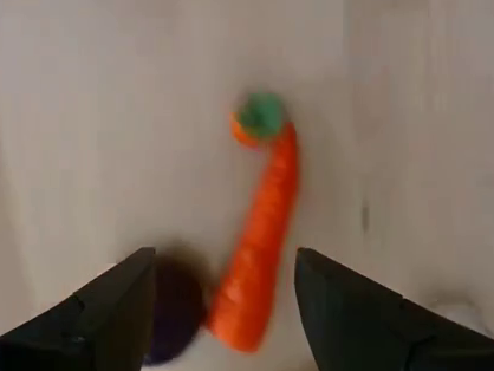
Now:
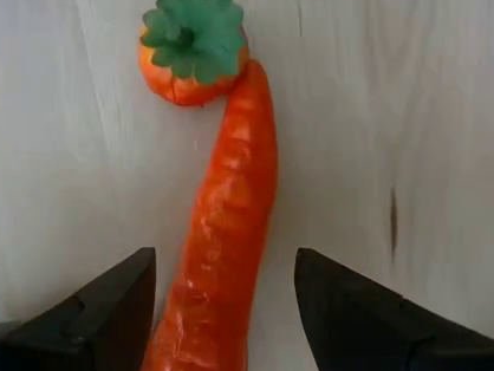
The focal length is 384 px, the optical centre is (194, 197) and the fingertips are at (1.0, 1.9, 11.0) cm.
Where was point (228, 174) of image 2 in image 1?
[273, 186]
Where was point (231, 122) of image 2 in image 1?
[274, 158]
